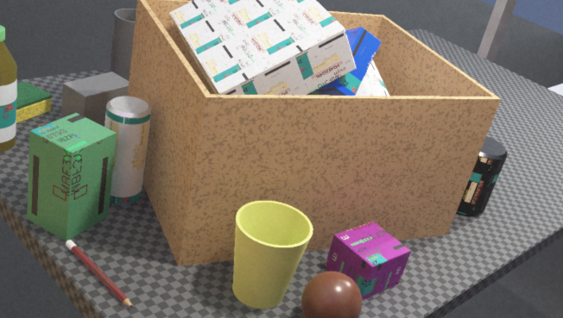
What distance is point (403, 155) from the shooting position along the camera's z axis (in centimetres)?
83.8

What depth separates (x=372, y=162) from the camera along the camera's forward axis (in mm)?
822

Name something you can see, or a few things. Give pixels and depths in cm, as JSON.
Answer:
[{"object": "box", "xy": [368, 258], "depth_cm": 78.2}, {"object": "ball", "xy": [332, 302], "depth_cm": 70.0}]

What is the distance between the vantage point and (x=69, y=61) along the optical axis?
2808 millimetres

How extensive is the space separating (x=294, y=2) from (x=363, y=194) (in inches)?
10.02

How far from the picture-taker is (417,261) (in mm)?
889

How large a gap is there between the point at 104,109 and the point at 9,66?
167 millimetres

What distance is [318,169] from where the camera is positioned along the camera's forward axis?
0.792m

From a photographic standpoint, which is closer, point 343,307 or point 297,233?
point 343,307

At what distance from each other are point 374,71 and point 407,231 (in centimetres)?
23.0

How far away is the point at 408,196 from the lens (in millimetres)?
883

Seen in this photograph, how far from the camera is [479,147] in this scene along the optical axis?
2.914 feet

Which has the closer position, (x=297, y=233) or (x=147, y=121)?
(x=297, y=233)

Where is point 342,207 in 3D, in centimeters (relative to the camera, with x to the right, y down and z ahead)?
(7.7, 6.1, 84.3)

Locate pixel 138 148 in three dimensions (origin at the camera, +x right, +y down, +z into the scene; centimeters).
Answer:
(-17.5, -1.3, 82.8)

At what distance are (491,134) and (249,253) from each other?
0.765 m

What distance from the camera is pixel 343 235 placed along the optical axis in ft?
2.663
